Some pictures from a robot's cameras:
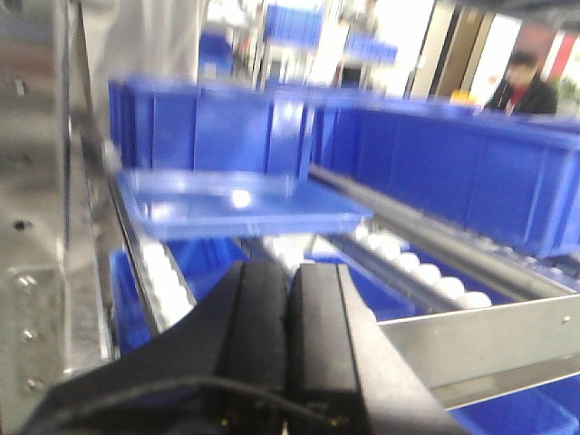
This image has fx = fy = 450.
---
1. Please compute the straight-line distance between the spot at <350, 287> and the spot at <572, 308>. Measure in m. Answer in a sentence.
I'd say 0.451 metres.
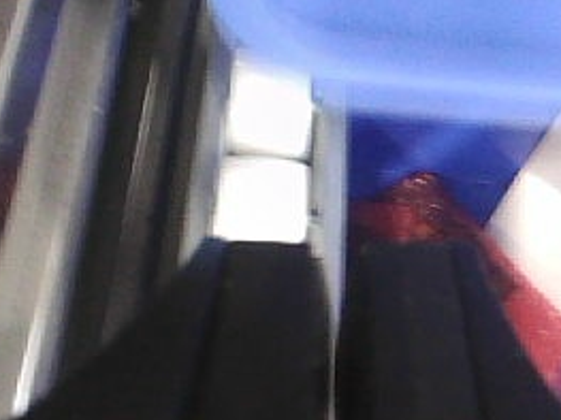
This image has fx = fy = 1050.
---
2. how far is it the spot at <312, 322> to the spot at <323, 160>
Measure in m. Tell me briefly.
0.177 metres or so.
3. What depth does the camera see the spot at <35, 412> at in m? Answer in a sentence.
It's about 0.082 metres away.
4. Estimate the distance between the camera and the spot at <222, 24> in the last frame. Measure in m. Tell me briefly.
Depth: 0.255 metres.
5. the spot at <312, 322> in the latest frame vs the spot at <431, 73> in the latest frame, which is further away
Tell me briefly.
Farther: the spot at <431, 73> in the latest frame
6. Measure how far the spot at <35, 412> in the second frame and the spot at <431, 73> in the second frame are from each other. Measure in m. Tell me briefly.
Around 0.183 metres, point to point.
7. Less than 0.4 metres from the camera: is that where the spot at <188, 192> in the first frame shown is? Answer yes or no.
no
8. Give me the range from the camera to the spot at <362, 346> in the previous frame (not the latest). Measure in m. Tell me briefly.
Depth: 0.081 metres.
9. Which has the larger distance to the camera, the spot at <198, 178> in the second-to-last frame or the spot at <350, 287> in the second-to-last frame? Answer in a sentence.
I think the spot at <198, 178> in the second-to-last frame.
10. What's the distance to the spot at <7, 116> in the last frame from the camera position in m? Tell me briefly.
0.240 metres, roughly.
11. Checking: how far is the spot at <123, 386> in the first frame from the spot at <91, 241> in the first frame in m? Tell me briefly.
Just about 0.387 metres.
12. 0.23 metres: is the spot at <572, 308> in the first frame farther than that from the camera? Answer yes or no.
yes
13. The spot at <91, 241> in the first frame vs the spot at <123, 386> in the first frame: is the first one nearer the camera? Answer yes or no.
no
